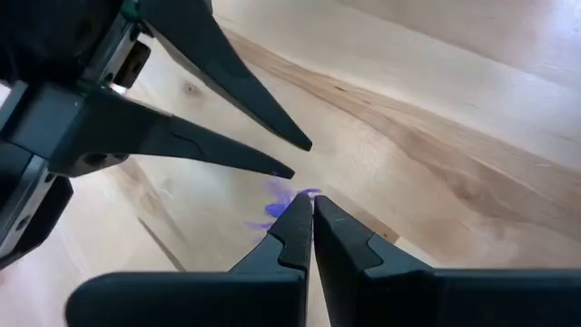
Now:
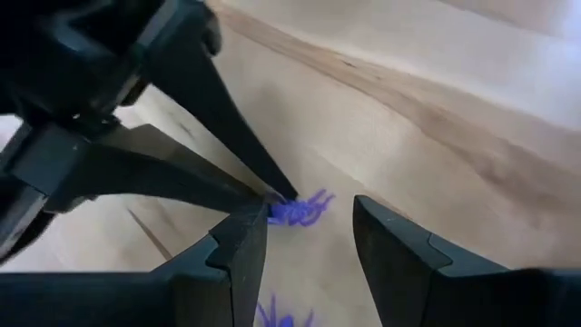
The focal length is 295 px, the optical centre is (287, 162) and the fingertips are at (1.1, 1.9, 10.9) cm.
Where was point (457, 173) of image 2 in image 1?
[434, 189]
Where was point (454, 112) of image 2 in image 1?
[432, 134]
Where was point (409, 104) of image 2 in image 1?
[393, 126]
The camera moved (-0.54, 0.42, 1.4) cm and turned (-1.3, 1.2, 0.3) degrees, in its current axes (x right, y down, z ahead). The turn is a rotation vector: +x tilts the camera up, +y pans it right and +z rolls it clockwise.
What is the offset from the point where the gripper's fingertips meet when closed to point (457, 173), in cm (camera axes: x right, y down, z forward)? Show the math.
In image 1: (434, 189)
Lens distortion: small
With the camera's turn undone = (434, 189) rotated by (1.3, -1.2, -0.3) degrees = (426, 181)
Shift in x = 426 − 457 = -31 px
Pixels from centre = 426 − 287 = 139 px
Depth = (focal length × move right − pixels from centre × move ahead) / shift = (295 × (-0.54) − 139 × 1.4) / (-31) = (-159.3 − 194.6) / (-31) = -353.9 / (-31) = 11.4 cm
Right of the camera = (x − centre x) × depth / focal length = (457 − 287) × 11.4 / 295 = 6.6 cm
Down from the camera = (y − centre y) × depth / focal length = (173 − 162) × 11.4 / 295 = 0.4 cm
Offset = (right, down, depth) − fingertips = (6.6, 0.4, 11.4) − (1.1, 1.9, 10.9) = (5.5, -1.5, 0.5) cm
Is that point where the fingertips would close? no
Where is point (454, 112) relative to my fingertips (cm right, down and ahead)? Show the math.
In image 1: (432, 134)
Lens distortion: small
With the camera's turn undone = (432, 134) rotated by (1.3, -1.2, -0.3) degrees = (425, 127)
Shift in x = 425 − 454 = -29 px
Pixels from centre = 425 − 287 = 138 px
Depth = (focal length × move right − pixels from centre × move ahead) / shift = (295 × (-0.54) − 138 × 1.4) / (-29) = (-159.3 − 193.2) / (-29) = -352.5 / (-29) = 12.2 cm
Right of the camera = (x − centre x) × depth / focal length = (454 − 287) × 12.2 / 295 = 6.9 cm
Down from the camera = (y − centre y) × depth / focal length = (112 − 162) × 12.2 / 295 = -2.1 cm
Offset = (right, down, depth) − fingertips = (6.9, -2.1, 12.2) − (1.1, 1.9, 10.9) = (5.8, -4.0, 1.3) cm
Is that point where the fingertips would close? no
